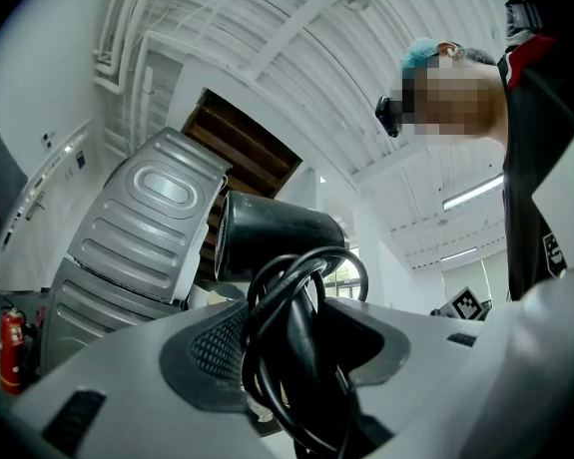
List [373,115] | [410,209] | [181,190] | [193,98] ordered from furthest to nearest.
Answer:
[410,209] > [373,115] > [193,98] > [181,190]

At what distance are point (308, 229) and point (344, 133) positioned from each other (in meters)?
1.835

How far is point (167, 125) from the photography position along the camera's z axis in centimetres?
114.7

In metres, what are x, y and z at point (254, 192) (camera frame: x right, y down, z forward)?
(-0.409, -0.468, 1.822)

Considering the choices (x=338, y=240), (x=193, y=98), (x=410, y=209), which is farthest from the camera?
(x=410, y=209)

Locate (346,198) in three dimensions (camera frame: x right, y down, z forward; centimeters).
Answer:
(82.1, -43.0, 197.4)

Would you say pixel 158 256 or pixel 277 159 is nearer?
pixel 158 256

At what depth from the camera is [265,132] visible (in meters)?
1.514

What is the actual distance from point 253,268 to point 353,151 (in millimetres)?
2005

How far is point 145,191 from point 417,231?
3966 millimetres

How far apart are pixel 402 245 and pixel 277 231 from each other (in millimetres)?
4412

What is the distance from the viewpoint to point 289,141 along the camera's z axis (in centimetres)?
138.4

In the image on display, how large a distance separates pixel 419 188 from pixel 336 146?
61.13 inches

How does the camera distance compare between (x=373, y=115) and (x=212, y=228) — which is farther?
(x=212, y=228)

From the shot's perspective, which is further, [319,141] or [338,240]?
[319,141]

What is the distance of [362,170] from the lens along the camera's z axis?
72.21 inches

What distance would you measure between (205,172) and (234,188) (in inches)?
36.24

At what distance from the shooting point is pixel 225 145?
1415 mm

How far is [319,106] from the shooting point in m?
1.247

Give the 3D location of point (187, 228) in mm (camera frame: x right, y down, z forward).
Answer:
(-453, -6, 609)

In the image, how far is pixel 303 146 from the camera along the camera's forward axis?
4.662ft

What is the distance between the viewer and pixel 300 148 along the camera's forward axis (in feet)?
4.733

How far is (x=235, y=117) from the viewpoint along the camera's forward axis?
50.73 inches
